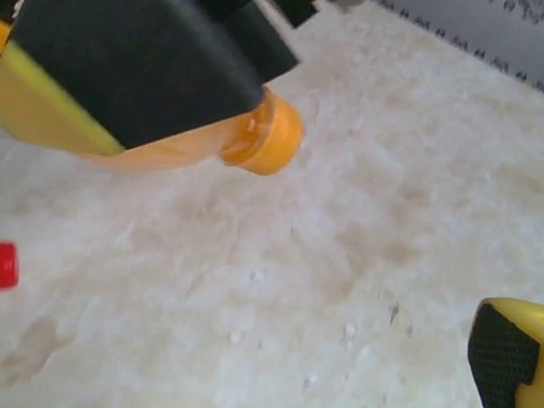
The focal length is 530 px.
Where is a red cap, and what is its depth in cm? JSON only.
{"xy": [0, 254], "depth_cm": 32.5}
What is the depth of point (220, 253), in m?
0.394
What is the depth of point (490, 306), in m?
0.089
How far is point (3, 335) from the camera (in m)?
0.329
